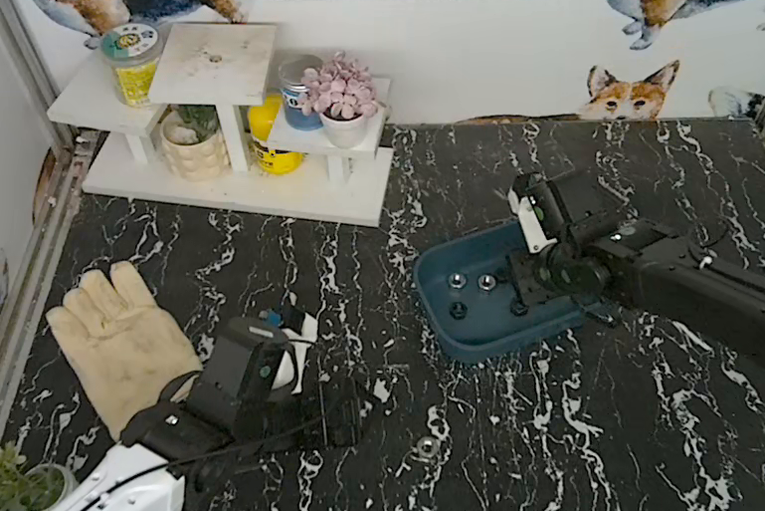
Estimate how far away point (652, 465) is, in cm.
87.9
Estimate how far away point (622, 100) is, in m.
1.25
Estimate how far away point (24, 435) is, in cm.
91.2
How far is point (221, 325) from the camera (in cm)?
101.2
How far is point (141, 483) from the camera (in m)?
0.55
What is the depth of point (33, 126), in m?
1.20
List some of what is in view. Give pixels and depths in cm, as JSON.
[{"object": "teal plastic storage box", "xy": [470, 296], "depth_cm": 103.0}, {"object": "woven basket with plant", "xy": [195, 147], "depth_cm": 110.5}, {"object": "pink flowers in white pot", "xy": [341, 92], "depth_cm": 91.5}, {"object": "white tiered display shelf", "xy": [214, 134], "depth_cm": 110.8}, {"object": "blue cup on shelf", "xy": [291, 68], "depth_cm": 98.5}, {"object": "yellow round toy", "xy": [263, 117], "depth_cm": 107.1}]
